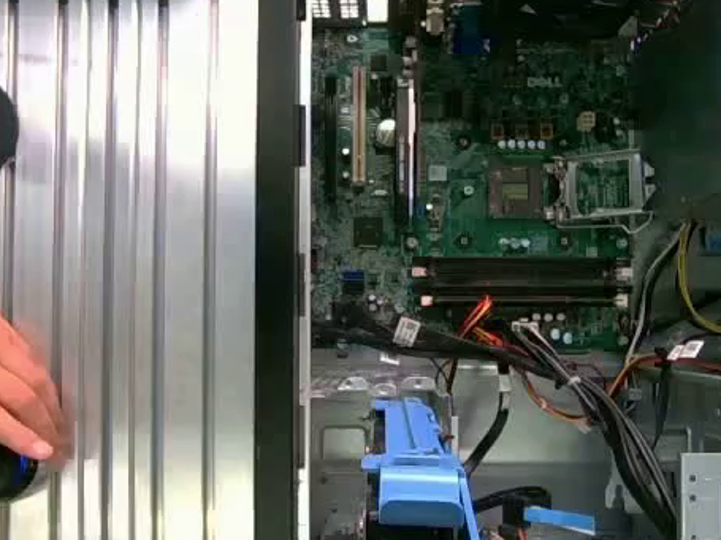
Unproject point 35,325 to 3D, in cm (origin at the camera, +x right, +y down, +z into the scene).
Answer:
(-25.2, 4.3, 48.8)

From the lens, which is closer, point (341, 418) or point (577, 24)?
point (577, 24)

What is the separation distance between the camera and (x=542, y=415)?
18.60 inches

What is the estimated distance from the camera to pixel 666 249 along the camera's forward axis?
45.7 centimetres

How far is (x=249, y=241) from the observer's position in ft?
1.607

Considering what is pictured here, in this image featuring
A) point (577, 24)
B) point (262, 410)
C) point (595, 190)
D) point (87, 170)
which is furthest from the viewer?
point (87, 170)

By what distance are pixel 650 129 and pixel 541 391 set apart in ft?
0.678

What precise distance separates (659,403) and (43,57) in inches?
20.45

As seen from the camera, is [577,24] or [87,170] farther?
[87,170]

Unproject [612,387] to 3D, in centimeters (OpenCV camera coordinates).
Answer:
(17.9, 8.3, 43.7)

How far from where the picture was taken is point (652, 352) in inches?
18.19

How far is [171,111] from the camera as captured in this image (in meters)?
0.503

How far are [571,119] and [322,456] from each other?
1.034ft

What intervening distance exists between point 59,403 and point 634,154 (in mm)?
468

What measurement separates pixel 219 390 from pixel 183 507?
3.71 inches

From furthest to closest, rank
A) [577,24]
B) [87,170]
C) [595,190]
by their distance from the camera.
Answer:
[87,170] > [595,190] > [577,24]

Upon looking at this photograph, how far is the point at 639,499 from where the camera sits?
1.130 feet

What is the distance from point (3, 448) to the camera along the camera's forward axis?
439mm

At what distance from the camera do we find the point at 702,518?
12.14 inches

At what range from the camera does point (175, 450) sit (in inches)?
18.74

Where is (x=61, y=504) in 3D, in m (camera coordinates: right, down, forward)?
(-0.232, 0.181, 0.476)

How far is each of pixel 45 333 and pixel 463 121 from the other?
0.360 meters
